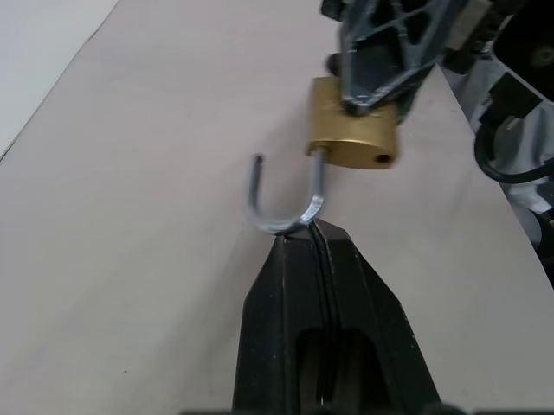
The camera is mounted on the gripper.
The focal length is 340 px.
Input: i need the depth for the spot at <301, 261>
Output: About 72 mm
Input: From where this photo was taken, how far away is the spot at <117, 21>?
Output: About 395 mm
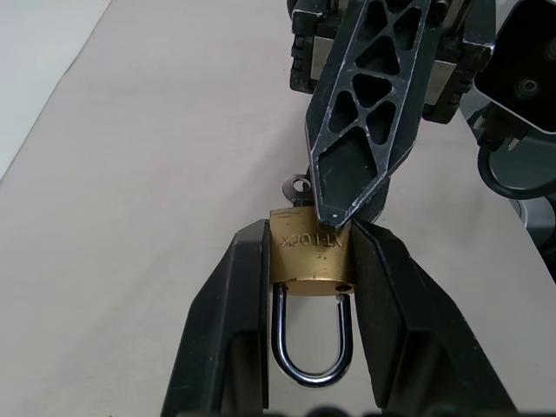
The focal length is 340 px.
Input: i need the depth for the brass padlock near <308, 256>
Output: About 94 mm
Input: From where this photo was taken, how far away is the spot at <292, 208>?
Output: About 102 mm
